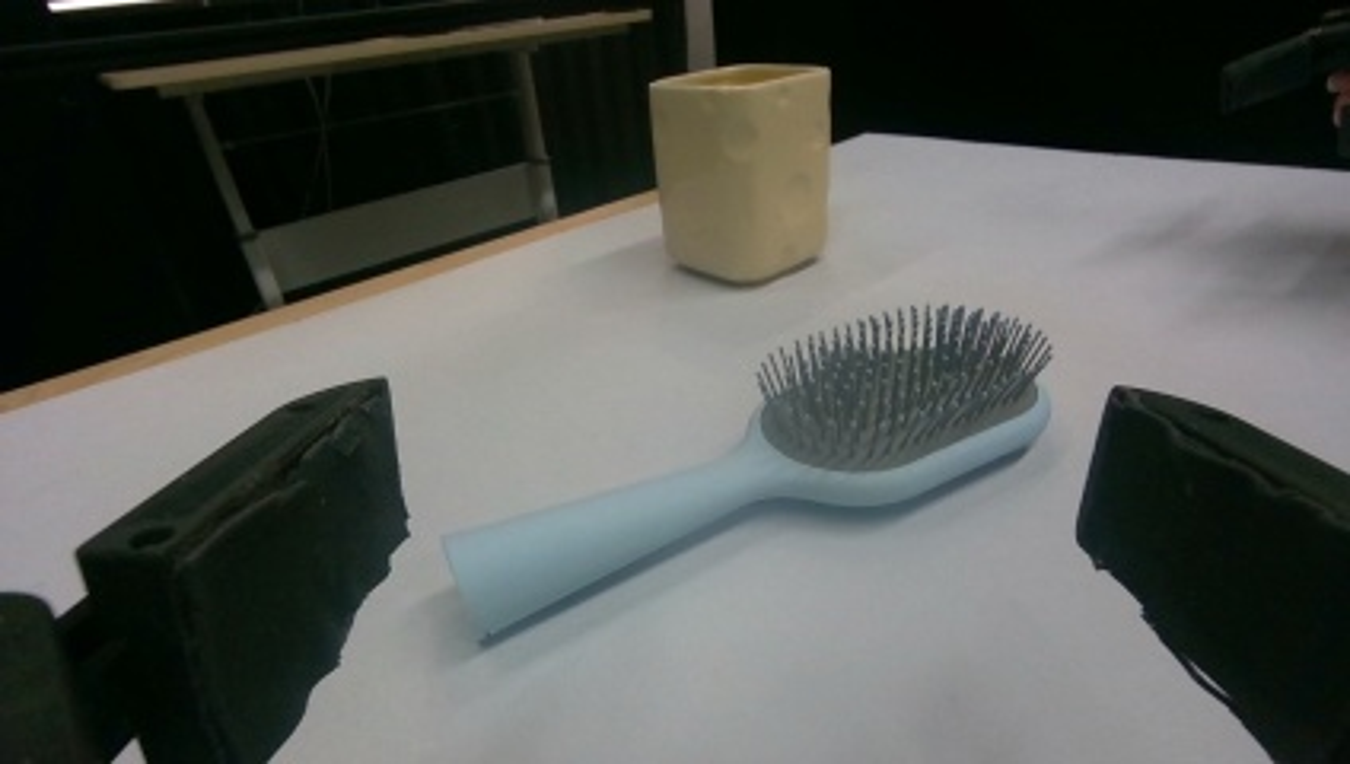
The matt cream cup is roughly 10.1cm across.
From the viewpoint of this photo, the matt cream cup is 37.0cm away.
